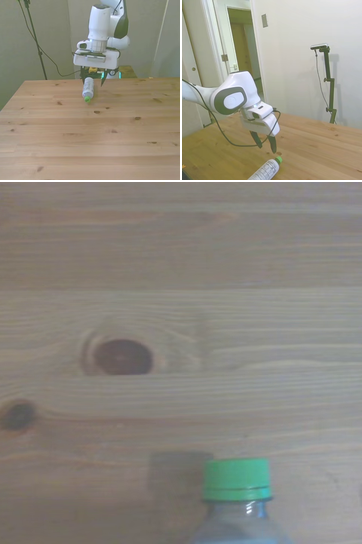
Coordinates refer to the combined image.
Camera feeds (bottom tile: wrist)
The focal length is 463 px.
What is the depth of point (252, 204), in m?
0.275
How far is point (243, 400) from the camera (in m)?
0.253
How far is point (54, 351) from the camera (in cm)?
24.3
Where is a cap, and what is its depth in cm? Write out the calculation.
Position in the image: (237, 478)
Edge pixels: (204, 479), (270, 479)
Span in pixels = 270 - 204 = 66 px
Real span ~ 2.9 cm
Distance from the camera = focal length * real span / span in pixels = 463 * 2.9 / 66 = 20.3 cm
